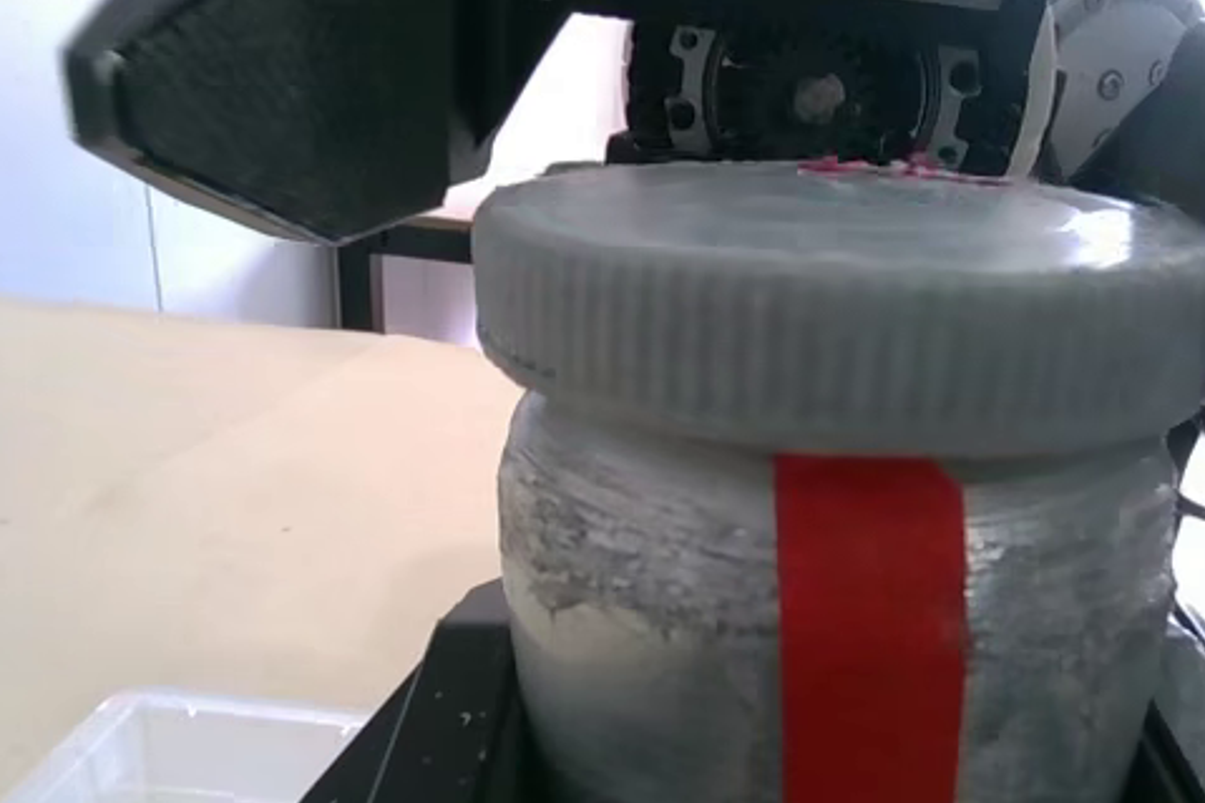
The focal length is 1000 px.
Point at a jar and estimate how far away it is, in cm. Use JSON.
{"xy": [836, 781], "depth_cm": 5.8}
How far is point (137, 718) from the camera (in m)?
0.258
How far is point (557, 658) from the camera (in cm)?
6.3
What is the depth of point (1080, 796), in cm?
6.2
